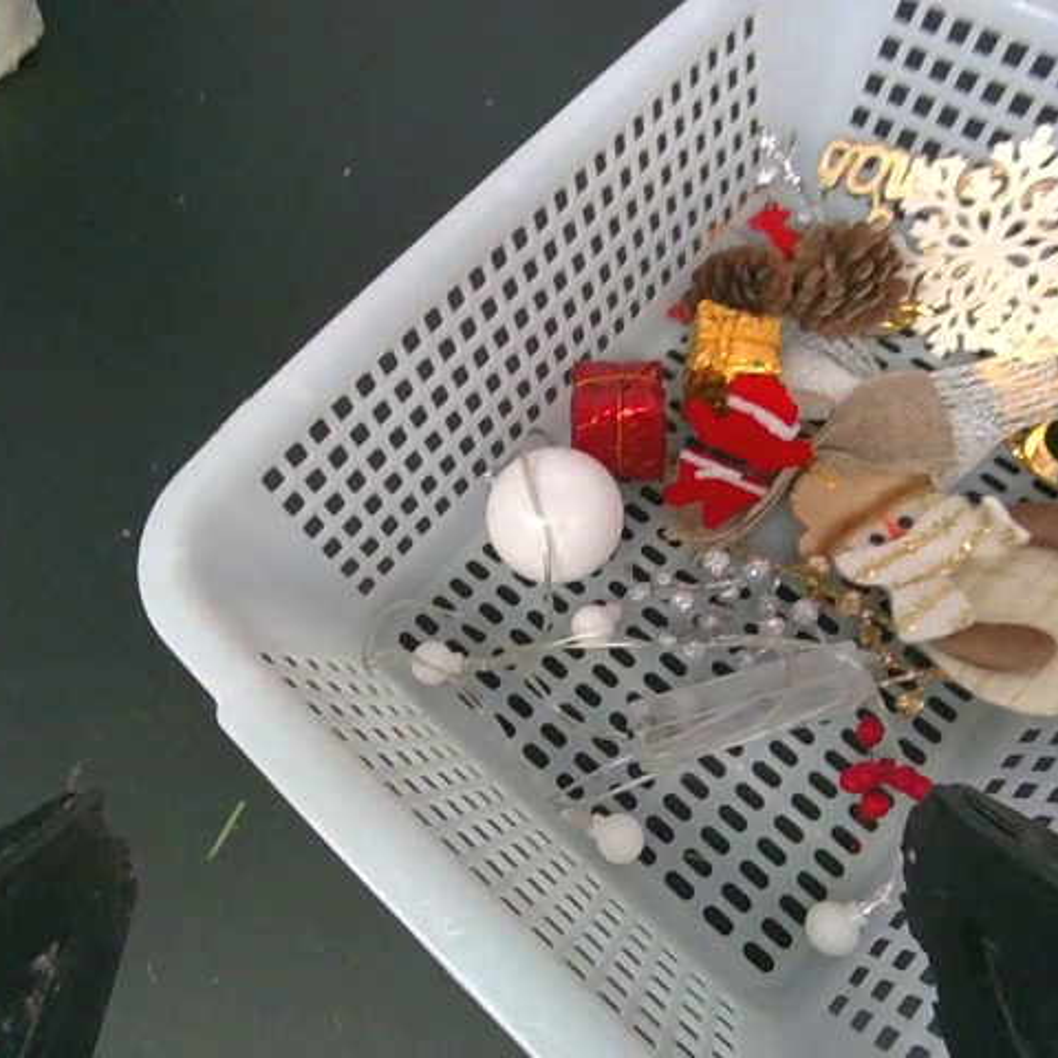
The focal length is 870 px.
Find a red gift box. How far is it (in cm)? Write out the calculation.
Location: (620, 402)
Opposite edges: (619, 362), (619, 477)
Size in pixels = 477 − 362 = 115 px
Physical size ≈ 4.2 cm
Distance from the camera = focal length × physical size / size in pixels = 870 × 4.2 / 115 = 31.8 cm
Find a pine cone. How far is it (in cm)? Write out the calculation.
Location: (849, 287)
Opposite edges: (847, 223), (847, 336)
Size in pixels = 336 − 223 = 113 px
Physical size ≈ 4.2 cm
Distance from the camera = focal length × physical size / size in pixels = 870 × 4.2 / 113 = 32.3 cm
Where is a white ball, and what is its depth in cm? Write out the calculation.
Location: (580, 501)
Opposite edges: (488, 515), (622, 515)
Size in pixels = 622 − 488 = 134 px
Physical size ≈ 4.6 cm
Distance from the camera = focal length × physical size / size in pixels = 870 × 4.6 / 134 = 29.9 cm
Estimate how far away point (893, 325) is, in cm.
35.1
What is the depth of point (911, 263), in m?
0.343
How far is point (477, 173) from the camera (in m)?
0.421
